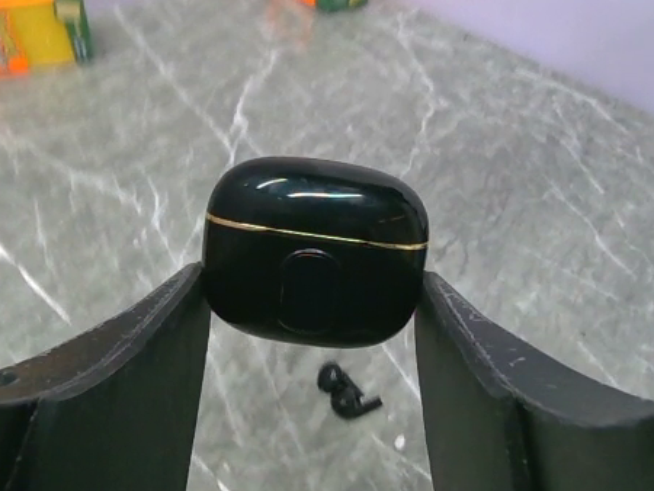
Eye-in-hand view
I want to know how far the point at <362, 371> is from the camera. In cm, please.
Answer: 35.6
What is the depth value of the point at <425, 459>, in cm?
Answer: 32.0
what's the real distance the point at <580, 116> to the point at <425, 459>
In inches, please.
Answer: 17.4
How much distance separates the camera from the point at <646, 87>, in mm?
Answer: 655
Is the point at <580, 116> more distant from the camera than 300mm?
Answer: yes
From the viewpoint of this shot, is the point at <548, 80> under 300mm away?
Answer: no
